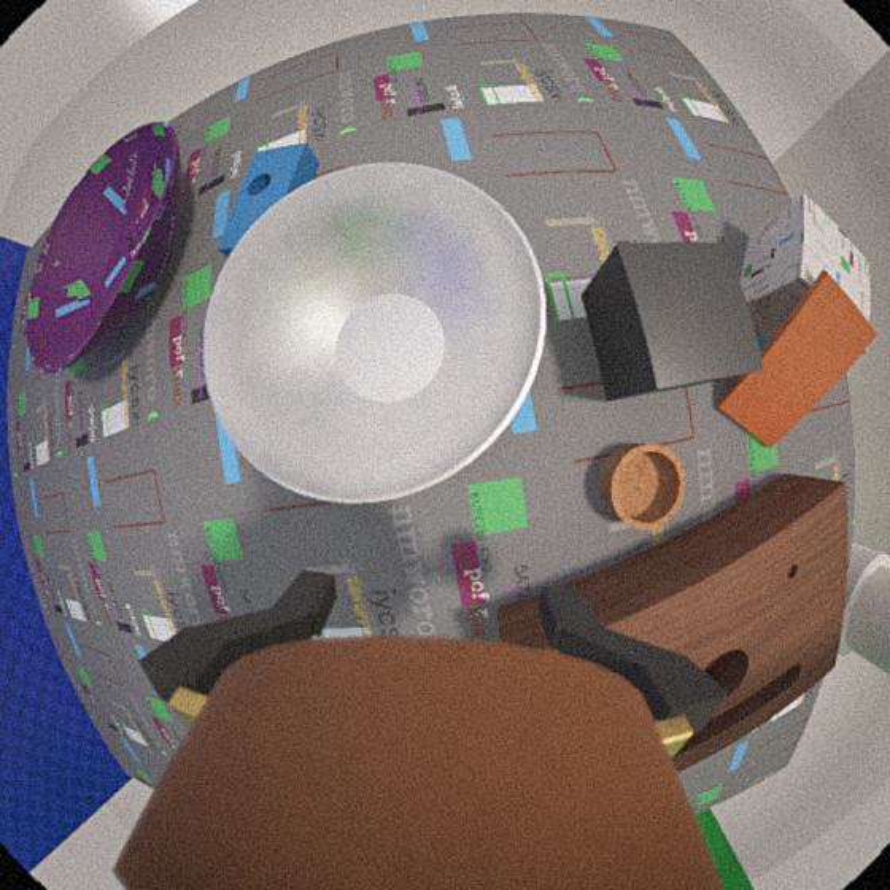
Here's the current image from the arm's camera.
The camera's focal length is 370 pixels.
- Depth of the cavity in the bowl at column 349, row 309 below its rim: 6 centimeters
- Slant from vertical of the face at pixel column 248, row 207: 90 deg
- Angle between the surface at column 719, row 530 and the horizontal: 90 deg
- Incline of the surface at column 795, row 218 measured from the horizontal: 90 deg
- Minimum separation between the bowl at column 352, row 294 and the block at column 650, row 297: 3 centimeters
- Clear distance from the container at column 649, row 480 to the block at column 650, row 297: 2 centimeters
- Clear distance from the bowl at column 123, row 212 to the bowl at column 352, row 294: 7 centimeters
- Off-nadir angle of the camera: 5 deg
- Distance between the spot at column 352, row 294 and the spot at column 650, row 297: 14 centimeters
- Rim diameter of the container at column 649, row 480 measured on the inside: 3 centimeters
